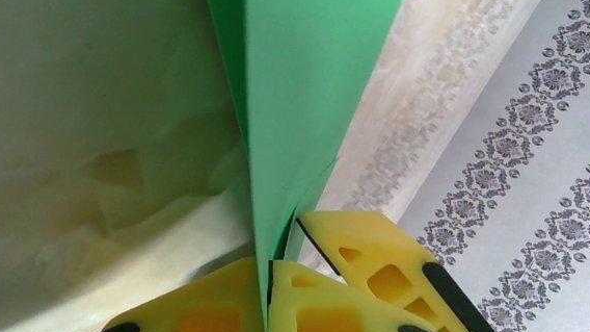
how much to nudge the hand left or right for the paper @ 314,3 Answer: 0.9 centimeters right
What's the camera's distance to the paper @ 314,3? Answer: roughly 8.1 centimeters
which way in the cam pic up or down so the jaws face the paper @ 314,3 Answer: up
